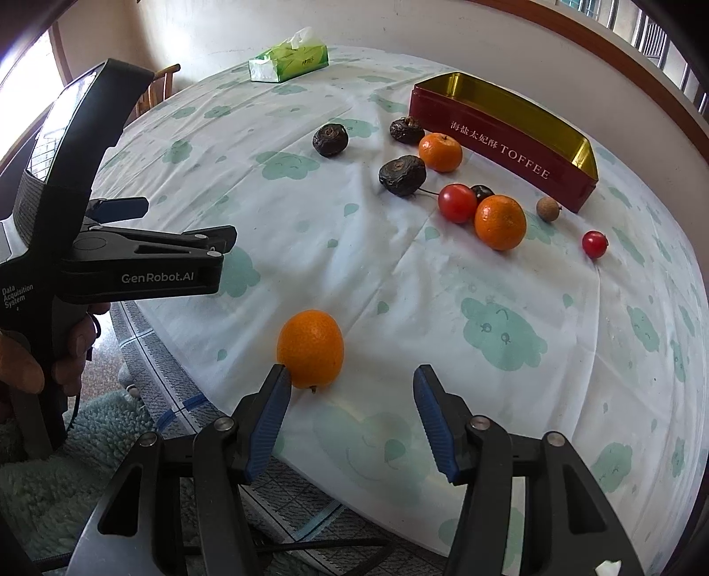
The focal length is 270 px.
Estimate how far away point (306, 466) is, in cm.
12.4
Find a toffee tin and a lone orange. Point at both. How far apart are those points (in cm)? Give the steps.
Toffee tin: at (505, 137), depth ≈ 21.3 cm
Lone orange: at (310, 348), depth ≈ 12.6 cm
Difference across the image ≈ 26.2 cm
Depth difference = 21.3 − 12.6 = 8.7 cm
Total distance = √(difference across the image² + depth difference²) = √(26.2² + 8.7²) = 27.6 cm
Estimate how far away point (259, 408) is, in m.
0.084
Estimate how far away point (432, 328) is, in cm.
16.2
